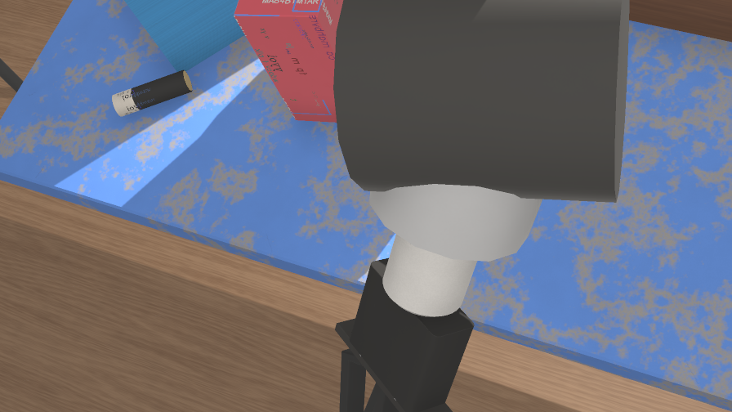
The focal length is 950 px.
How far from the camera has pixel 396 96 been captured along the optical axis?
1.229 ft

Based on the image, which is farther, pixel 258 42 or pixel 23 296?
pixel 23 296

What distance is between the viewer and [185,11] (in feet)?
2.713

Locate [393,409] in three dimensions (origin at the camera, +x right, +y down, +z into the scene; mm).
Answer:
(15, 110, 517)

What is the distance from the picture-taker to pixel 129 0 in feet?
2.586

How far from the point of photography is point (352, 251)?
2.483ft

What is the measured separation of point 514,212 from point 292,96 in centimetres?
40.9

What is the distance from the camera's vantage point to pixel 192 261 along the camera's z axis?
6.020 feet

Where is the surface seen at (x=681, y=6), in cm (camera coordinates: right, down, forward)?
(24.7, -15.6, 74.5)

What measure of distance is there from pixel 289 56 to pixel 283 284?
1.068 meters

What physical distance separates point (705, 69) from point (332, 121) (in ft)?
1.002

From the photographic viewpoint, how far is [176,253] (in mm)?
1852

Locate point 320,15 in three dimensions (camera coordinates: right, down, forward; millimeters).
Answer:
(-33, -137, 683)

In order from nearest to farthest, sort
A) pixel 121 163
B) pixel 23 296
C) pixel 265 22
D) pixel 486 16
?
pixel 486 16 → pixel 265 22 → pixel 121 163 → pixel 23 296

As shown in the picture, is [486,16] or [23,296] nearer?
[486,16]

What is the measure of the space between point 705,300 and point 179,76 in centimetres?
48.2

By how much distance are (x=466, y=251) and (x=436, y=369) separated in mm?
81

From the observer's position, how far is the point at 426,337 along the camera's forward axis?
458mm

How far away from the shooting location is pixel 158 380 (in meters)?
1.740

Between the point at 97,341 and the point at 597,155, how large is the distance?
1.589 metres

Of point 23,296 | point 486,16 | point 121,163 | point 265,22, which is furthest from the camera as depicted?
point 23,296

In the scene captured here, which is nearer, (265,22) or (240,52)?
(265,22)

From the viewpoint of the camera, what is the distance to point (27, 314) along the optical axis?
187.5cm
